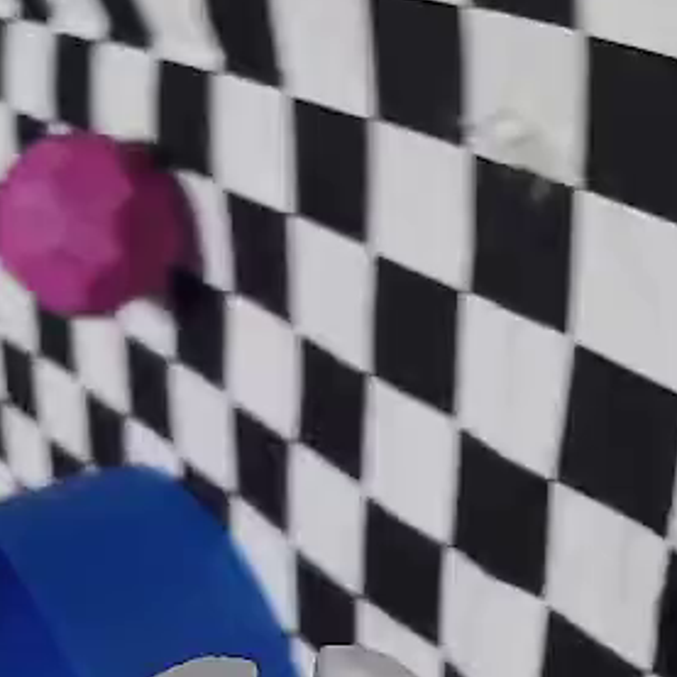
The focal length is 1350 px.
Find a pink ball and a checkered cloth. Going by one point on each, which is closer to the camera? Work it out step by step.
Pink ball: pixel (91, 235), depth ≈ 22.2 cm
Checkered cloth: pixel (514, 370), depth ≈ 17.6 cm
Comparison: 17.6 < 22.2
Answer: checkered cloth
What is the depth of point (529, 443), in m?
0.18
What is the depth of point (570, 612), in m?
0.18
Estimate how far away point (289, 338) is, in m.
0.22
